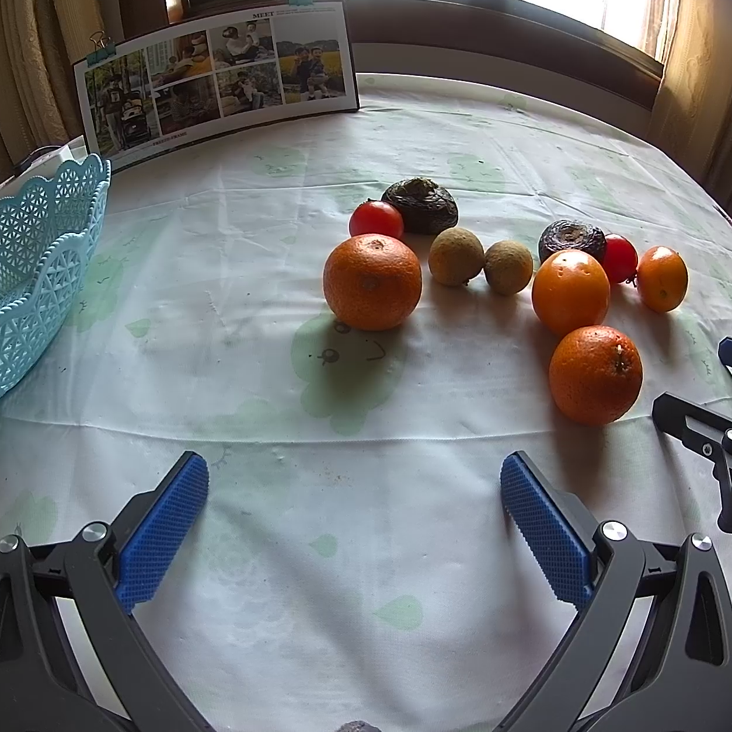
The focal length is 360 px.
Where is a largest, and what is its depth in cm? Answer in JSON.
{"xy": [372, 282], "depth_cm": 12.6}
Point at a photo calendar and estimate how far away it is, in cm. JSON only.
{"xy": [218, 82], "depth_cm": 26.1}
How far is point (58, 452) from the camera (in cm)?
11.1
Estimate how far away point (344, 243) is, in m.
0.134
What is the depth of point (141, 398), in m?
0.128
